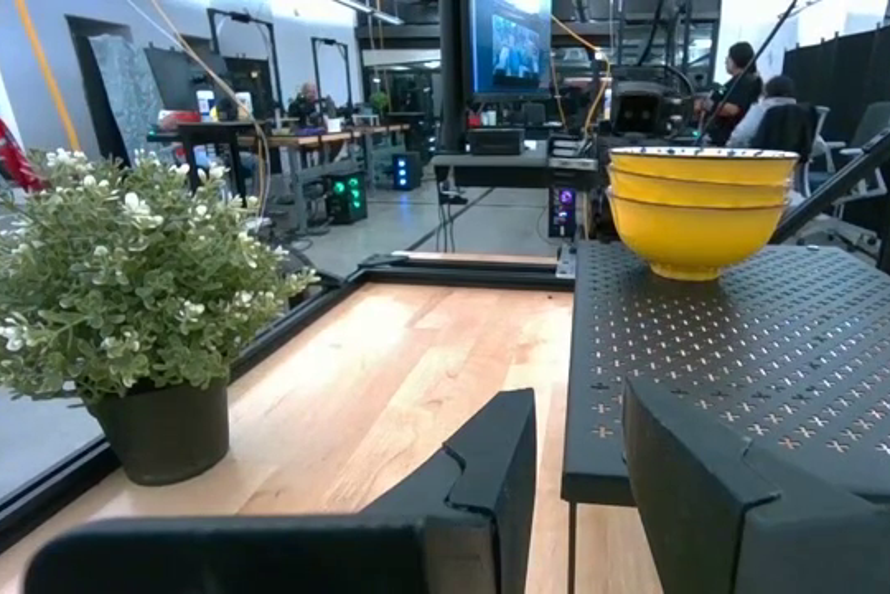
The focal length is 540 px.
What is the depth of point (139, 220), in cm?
28.7
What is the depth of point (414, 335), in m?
0.631
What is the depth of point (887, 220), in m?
0.700
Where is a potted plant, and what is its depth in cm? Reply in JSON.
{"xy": [140, 287], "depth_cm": 29.0}
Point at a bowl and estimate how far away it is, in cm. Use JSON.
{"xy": [693, 240], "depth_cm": 32.7}
